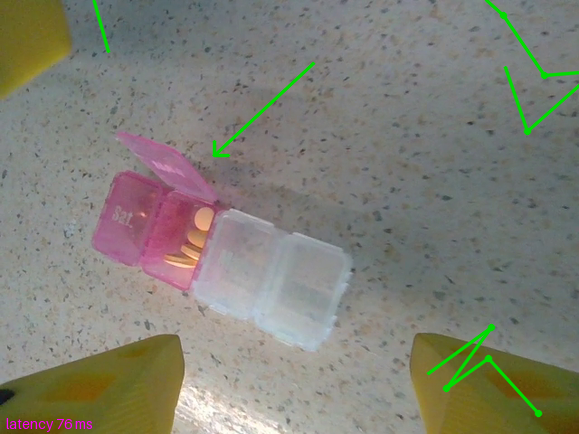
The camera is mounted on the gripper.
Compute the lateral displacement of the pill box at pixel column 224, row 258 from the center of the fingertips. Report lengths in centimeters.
2.8 cm left

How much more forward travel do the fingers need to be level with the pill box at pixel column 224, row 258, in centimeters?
5.3 cm

